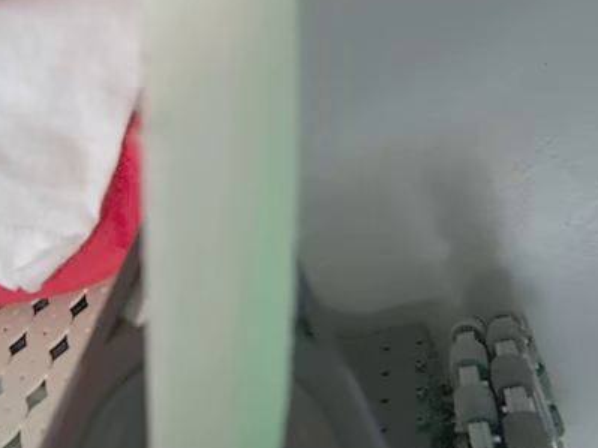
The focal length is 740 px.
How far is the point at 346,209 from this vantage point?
46.2 cm

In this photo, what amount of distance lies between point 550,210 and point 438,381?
0.118 meters

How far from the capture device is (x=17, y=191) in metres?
0.185

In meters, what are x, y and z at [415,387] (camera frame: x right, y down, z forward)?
(0.063, 0.091, 0.429)

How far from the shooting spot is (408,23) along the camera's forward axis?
1.322ft

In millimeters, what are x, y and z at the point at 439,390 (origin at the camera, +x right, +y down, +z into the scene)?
(77, 93, 433)

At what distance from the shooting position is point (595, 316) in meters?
0.475

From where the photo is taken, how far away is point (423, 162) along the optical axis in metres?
0.443

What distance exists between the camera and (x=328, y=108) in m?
0.431

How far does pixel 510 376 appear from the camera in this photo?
39.4 centimetres

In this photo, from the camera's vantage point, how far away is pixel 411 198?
17.90 inches

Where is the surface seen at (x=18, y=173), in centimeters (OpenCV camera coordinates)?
(-7.4, -1.4, 18.5)

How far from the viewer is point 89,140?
188 mm
